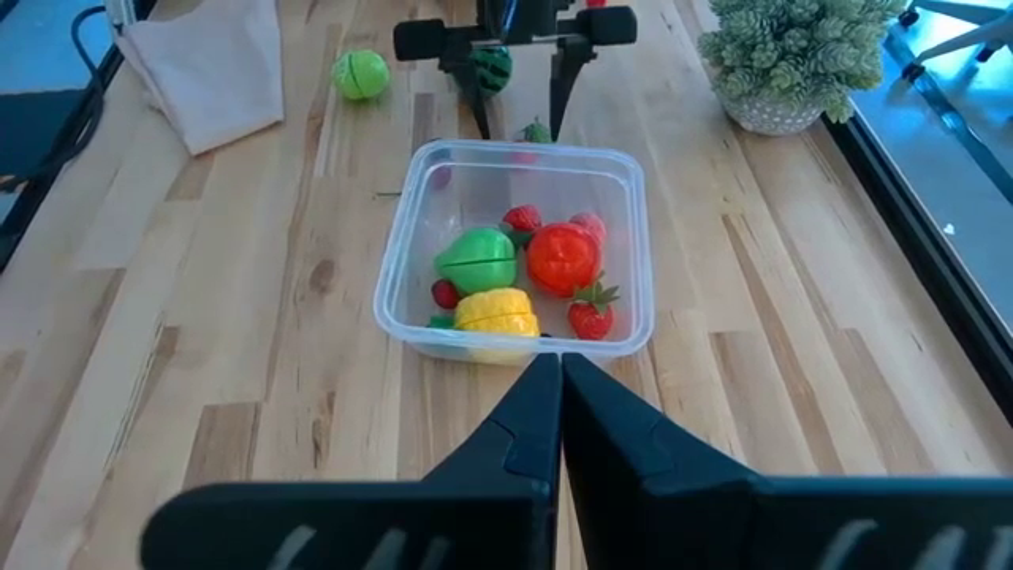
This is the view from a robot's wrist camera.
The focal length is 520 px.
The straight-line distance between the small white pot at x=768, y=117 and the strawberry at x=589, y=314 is 269mm.
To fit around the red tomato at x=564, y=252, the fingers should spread 53mm.
